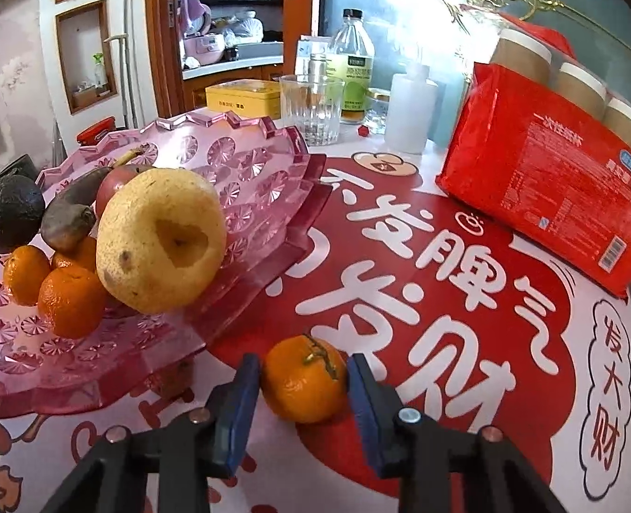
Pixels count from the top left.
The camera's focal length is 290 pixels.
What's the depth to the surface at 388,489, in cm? 9.6
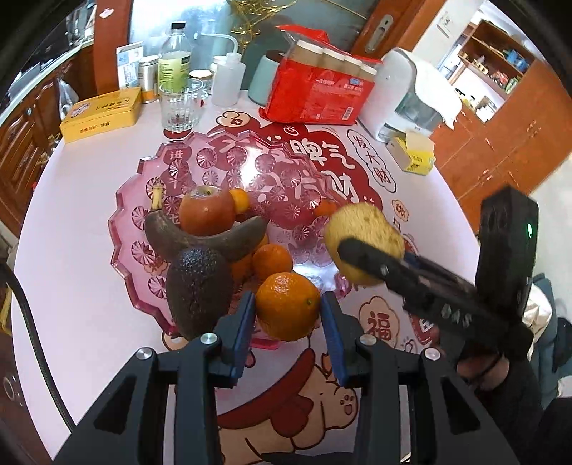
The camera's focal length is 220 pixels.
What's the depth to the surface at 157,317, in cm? 15.1
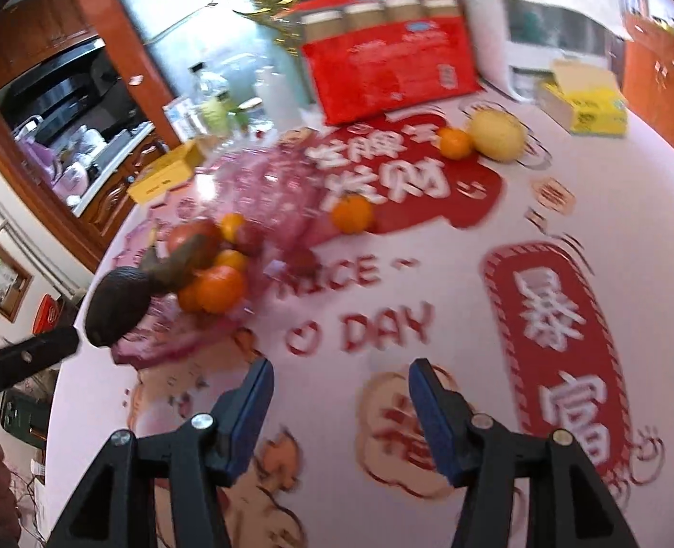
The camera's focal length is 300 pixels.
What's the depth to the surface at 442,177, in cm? 29.6
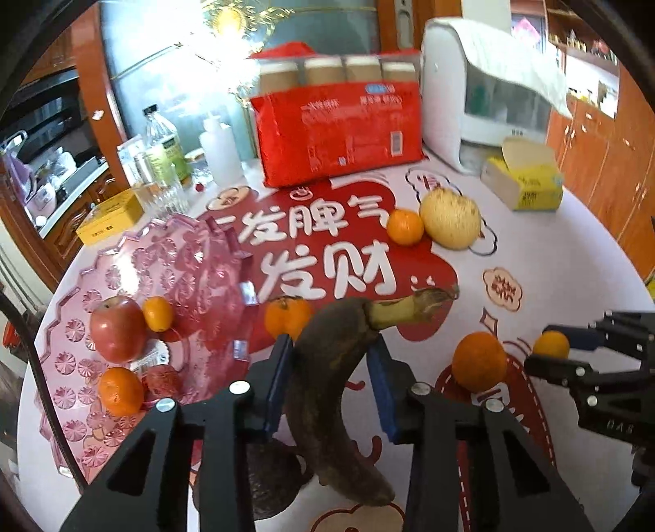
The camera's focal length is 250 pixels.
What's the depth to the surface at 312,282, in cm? 24.5
